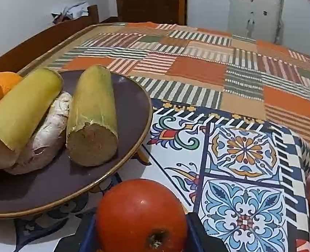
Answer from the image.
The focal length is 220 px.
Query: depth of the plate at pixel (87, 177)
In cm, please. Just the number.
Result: 13.6
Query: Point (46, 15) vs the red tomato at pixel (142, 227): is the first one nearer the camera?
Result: No.
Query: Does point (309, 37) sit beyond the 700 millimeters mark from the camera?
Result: Yes.
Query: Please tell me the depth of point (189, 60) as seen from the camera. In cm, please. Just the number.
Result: 77.3
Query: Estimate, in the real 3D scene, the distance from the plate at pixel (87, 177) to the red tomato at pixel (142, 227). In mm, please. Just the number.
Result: 61
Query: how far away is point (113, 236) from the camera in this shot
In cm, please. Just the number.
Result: 9.1
